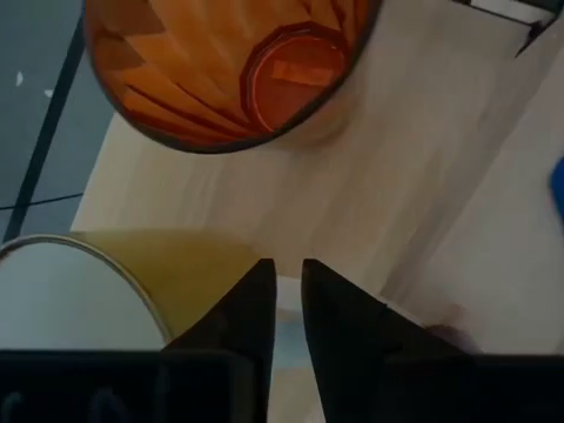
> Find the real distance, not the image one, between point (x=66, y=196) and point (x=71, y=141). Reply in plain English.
I get 23.4 cm.
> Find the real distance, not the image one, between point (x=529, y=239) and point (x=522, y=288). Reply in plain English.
I get 4.0 cm.
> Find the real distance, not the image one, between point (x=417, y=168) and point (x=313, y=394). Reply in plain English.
I get 13.5 cm.
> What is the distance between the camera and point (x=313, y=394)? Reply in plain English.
Roughly 21.3 cm from the viewpoint.
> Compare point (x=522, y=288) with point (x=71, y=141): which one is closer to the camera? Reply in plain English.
That would be point (x=522, y=288).
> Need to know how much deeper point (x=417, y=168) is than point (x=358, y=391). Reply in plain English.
Around 13.0 cm, I think.
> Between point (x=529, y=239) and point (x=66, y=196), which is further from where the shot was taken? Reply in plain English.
Point (x=66, y=196) lies farther out.
